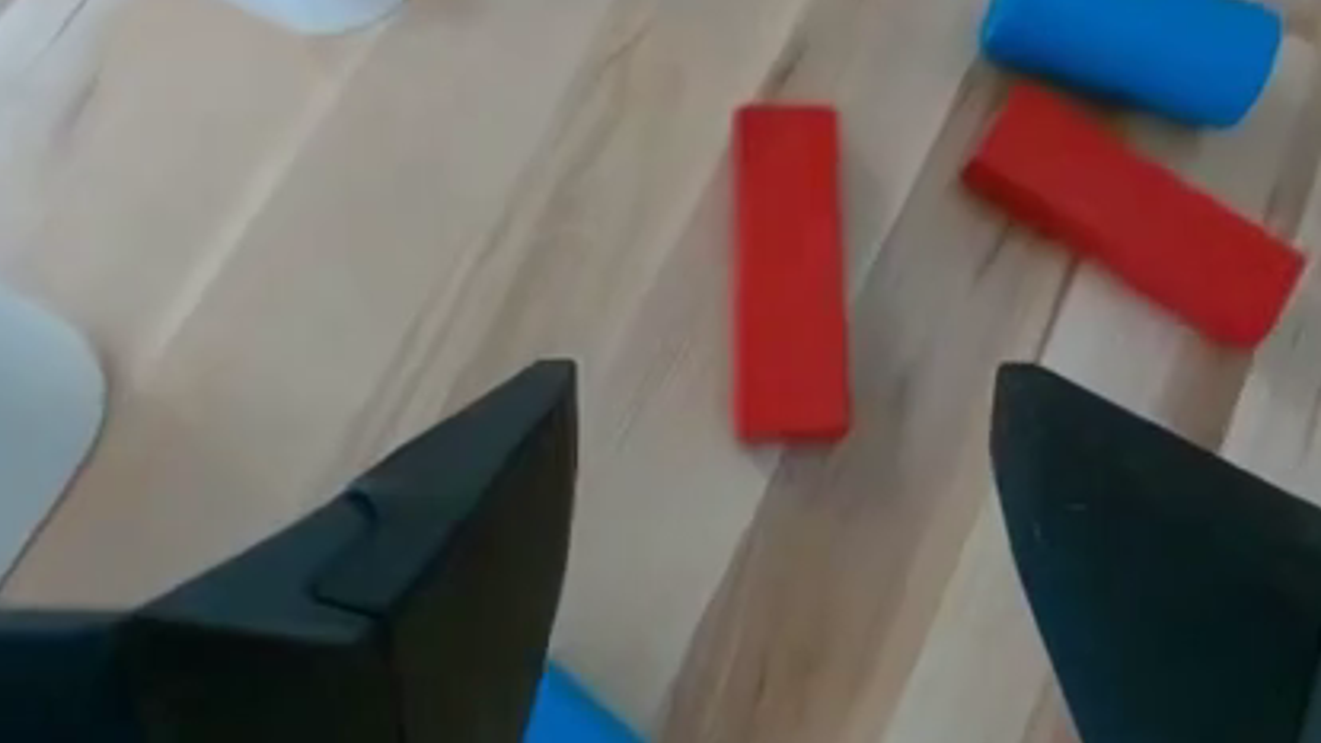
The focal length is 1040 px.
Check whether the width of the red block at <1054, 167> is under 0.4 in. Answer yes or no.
No.
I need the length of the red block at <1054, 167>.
Approximately 3.0 in.
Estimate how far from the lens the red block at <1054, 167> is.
Approximately 9.4 in.
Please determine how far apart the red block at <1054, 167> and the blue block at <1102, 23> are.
Approximately 1.4 in.
